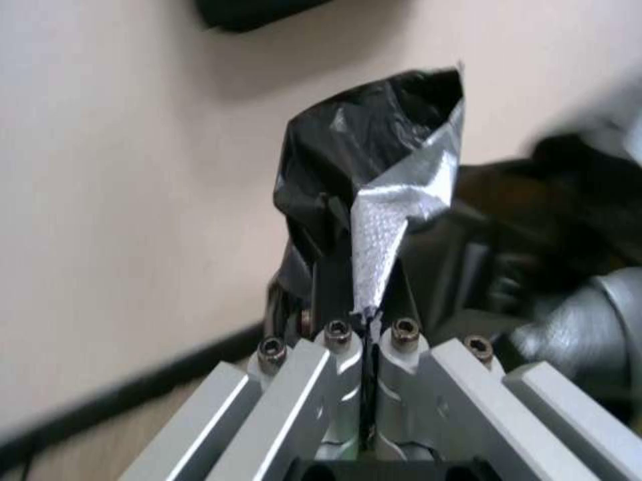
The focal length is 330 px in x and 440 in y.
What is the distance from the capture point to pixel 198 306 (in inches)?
19.81

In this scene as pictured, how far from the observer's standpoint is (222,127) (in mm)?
412

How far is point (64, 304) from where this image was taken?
43.3 cm

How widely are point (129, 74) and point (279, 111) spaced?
0.572 feet

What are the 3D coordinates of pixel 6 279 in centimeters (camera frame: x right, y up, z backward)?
(-39.1, -3.6, -39.6)

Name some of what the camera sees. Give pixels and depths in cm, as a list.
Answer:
- trash bag [374, 221]: 12.9 cm

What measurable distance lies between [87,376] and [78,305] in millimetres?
101

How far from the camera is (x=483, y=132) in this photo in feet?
1.855

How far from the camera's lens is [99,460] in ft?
1.524

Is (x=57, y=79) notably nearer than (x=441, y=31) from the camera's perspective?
Yes

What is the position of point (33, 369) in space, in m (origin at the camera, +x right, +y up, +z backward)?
(-0.410, -0.137, -0.454)

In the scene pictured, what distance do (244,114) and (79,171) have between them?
0.654 feet

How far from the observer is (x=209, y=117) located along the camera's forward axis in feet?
1.319

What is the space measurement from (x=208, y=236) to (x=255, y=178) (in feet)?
0.305

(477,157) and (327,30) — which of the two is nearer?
(327,30)

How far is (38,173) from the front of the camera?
36.4 centimetres

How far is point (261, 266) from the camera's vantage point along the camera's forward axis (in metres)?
0.515

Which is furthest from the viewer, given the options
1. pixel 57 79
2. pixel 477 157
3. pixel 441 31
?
pixel 477 157
